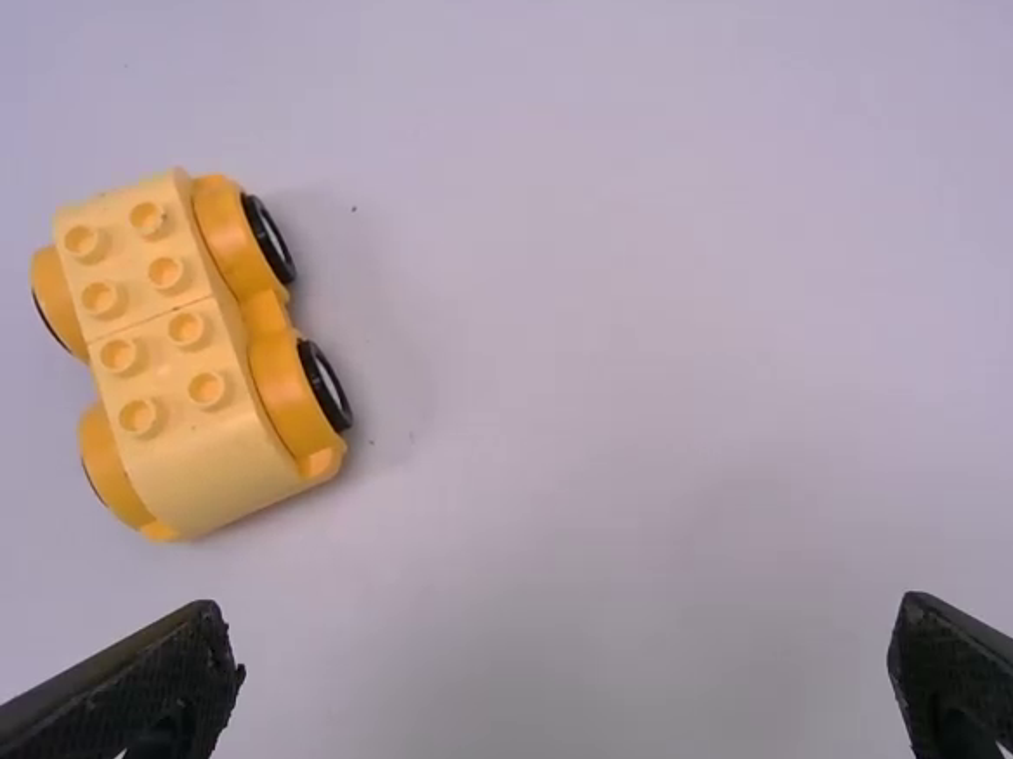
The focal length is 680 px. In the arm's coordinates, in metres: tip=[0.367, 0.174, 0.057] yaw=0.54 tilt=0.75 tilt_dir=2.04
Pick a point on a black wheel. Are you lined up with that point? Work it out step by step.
Black wheel: at (330, 392)
Spot straight below the gripper: (543, 616)
Error right in the image ≈ -0.054 m
Error up in the image ≈ 0.056 m
Image right, in the arm's axes = (cos(yaw), sin(yaw)) = (cos(0.54), sin(0.54)) = (0.858, 0.514)
Image up, in the arm's axes = (-sin(yaw), cos(yaw)) = (-0.514, 0.858)
Move = error right * image right + error up * image up = -0.054 * (0.858, 0.514) + 0.056 * (-0.514, 0.858) = (-0.075, 0.020) m
New position = tip + move = (0.367, 0.174) + (-0.075, 0.020) = (0.292, 0.194) m
Distance to move = sqrt((-0.075)^2 + 0.020^2) = 0.078 m
Lined up (within 0.02 m)? 0.078 >= 0.02, so no
